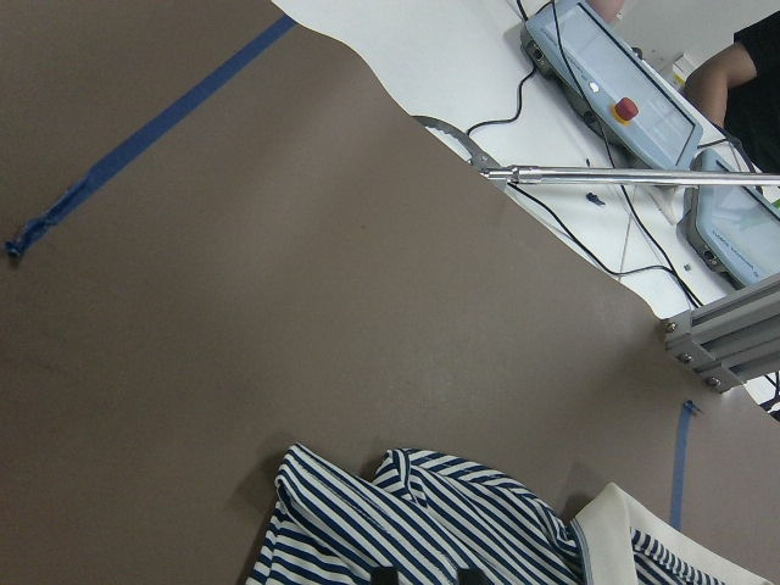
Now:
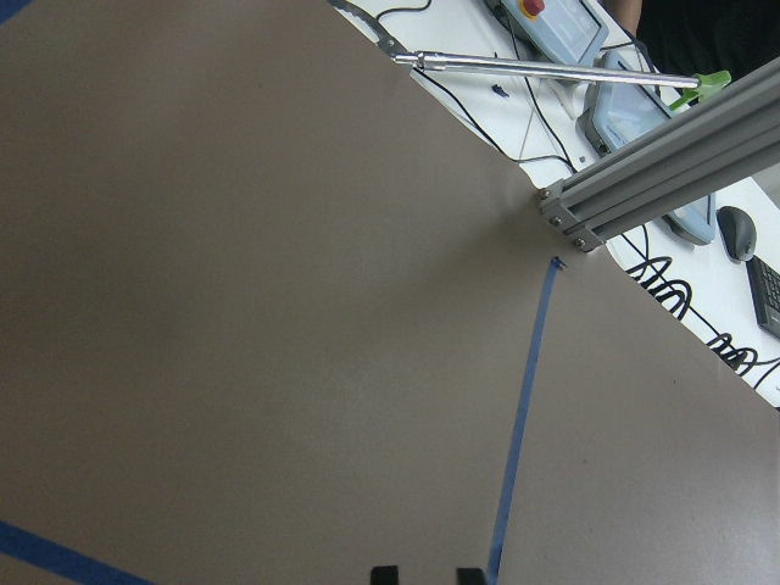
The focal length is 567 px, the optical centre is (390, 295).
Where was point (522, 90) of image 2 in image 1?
[618, 197]
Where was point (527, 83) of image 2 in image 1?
[622, 190]
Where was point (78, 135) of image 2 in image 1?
[174, 301]
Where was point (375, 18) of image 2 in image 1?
[466, 134]
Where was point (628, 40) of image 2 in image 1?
[722, 137]
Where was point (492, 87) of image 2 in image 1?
[587, 195]
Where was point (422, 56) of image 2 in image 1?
[516, 171]
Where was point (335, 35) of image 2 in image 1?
[438, 166]
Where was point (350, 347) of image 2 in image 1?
[467, 538]
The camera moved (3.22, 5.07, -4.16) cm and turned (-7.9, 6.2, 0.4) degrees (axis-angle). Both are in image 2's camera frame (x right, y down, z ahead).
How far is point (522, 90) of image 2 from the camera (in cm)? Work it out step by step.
Match in image 1: (618, 197)
Lens distortion: small
With the camera's turn undone = (618, 197) rotated by (7.9, -6.2, -0.4) degrees = (555, 118)
Disparity in x = 555 - 522 = 33 px
Pixels from centre = 555 - 390 = 165 px
Depth = (focal length * move right - pixels from centre * move ahead) / disparity = (567 * 3.22 - 165 * (-4.16)) / 33 = (1825.74 - (-686.4)) / 33 = 2512.14 / 33 = 76.1 cm
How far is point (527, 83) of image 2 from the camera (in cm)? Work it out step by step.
Match in image 1: (622, 190)
Lens distortion: small
With the camera's turn undone = (622, 190) rotated by (7.9, -6.2, -0.4) degrees = (559, 111)
Disparity in x = 559 - 527 = 32 px
Pixels from centre = 559 - 390 = 169 px
Depth = (focal length * move right - pixels from centre * move ahead) / disparity = (567 * 3.22 - 169 * (-4.16)) / 32 = (1825.74 - (-703.04)) / 32 = 2528.78 / 32 = 79.0 cm
